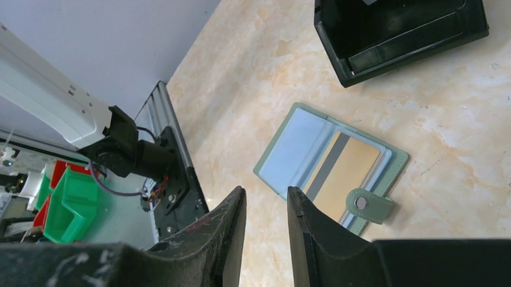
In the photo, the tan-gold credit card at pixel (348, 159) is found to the right of the gripper.
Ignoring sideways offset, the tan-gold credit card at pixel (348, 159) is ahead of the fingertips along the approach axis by 9 cm.
